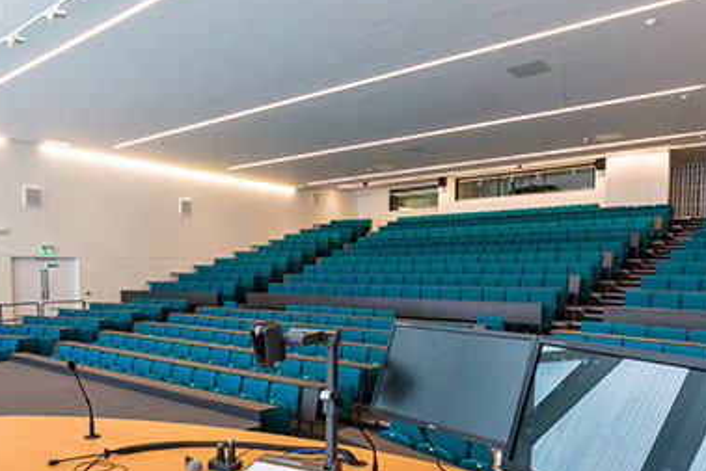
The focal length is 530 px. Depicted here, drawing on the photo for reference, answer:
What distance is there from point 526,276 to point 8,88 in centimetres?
822

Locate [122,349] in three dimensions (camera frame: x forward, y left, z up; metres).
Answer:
(6.76, 3.03, -1.51)

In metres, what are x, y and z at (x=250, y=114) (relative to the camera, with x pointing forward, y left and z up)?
(9.39, 1.76, 1.99)

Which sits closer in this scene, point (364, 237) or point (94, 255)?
point (94, 255)

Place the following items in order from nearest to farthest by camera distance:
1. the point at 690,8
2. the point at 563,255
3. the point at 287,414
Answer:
the point at 287,414 < the point at 690,8 < the point at 563,255

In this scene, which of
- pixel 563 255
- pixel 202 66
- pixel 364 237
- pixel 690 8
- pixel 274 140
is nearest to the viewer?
pixel 690 8

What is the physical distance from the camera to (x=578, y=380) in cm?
119

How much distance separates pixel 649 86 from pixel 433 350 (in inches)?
319

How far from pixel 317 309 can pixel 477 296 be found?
2401 mm

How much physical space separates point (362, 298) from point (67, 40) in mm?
5336

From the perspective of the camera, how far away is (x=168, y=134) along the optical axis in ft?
34.6

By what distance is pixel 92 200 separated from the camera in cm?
1206

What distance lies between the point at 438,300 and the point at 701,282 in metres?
3.47

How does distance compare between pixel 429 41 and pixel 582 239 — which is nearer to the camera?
pixel 429 41

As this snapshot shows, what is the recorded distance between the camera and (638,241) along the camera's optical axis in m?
10.3

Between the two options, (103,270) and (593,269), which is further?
(103,270)

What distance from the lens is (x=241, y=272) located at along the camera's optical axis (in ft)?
38.4

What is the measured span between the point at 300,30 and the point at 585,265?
5418mm

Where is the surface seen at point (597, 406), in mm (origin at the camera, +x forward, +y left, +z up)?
(1144, -530, -378)

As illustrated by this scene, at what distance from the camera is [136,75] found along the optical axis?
25.1ft

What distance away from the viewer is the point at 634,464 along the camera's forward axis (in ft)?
3.42

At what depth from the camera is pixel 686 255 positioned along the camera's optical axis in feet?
28.2

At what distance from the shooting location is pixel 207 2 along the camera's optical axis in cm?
579
